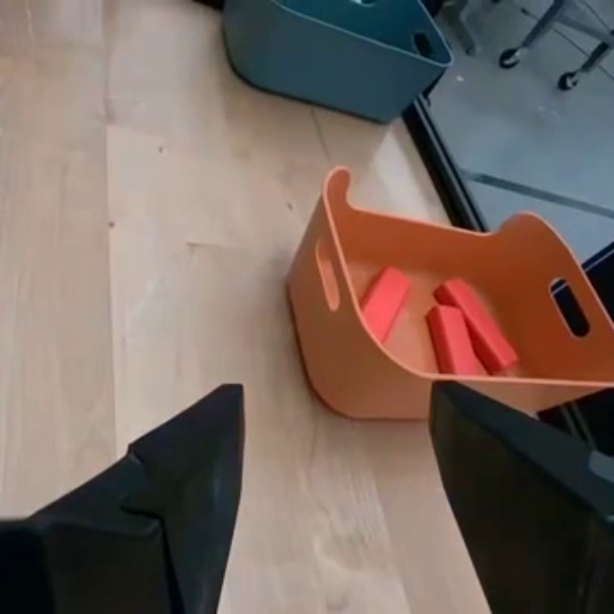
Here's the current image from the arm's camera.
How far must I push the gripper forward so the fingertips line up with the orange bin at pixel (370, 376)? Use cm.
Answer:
15.1cm
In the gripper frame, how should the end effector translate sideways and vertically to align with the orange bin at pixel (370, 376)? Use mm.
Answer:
right by 32mm; down by 73mm
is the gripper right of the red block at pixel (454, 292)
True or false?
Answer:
false
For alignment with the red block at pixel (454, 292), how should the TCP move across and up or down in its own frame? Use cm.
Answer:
right by 11.6cm; down by 7.8cm
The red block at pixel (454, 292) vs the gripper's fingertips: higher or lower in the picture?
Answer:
higher
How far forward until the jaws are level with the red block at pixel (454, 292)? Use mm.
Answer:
297mm
